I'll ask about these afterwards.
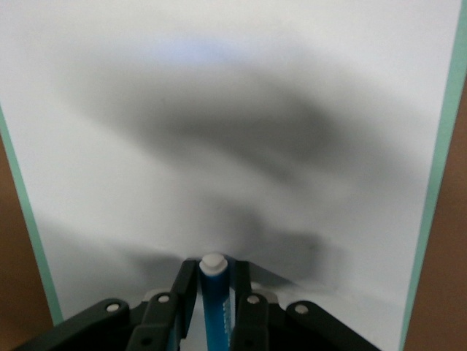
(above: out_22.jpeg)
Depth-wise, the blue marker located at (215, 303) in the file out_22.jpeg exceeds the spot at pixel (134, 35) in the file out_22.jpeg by 24 millimeters.
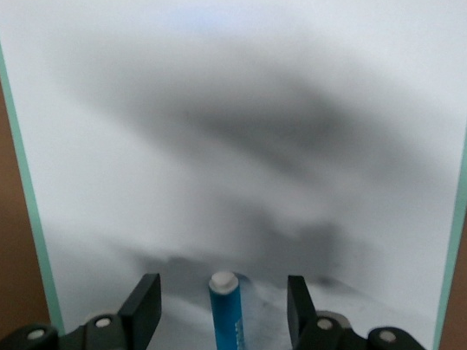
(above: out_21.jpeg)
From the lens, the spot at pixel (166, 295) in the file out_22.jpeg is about 121 millimeters away.
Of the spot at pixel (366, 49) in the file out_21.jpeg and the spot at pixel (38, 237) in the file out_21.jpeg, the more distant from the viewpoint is the spot at pixel (38, 237) in the file out_21.jpeg.
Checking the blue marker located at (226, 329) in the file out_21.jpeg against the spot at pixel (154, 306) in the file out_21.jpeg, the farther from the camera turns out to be the blue marker located at (226, 329) in the file out_21.jpeg.
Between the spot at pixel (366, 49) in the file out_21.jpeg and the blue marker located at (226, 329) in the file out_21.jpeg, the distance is 149 millimeters.
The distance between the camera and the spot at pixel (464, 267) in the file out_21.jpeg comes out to 160 millimeters.
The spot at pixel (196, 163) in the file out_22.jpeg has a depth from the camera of 142 millimeters.
